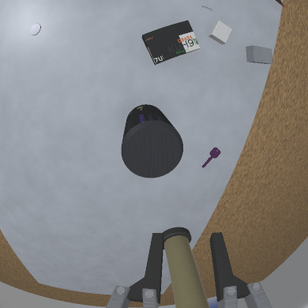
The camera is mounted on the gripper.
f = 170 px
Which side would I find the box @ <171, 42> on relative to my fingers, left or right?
left

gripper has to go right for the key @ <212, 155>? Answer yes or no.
yes

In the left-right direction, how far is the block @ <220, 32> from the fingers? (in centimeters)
6.5 cm right

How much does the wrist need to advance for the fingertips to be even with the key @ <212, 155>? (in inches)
about 8.9 in

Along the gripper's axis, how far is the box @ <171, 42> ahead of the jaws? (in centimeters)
about 20.4 cm

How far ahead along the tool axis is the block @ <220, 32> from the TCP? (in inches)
about 9.0 in

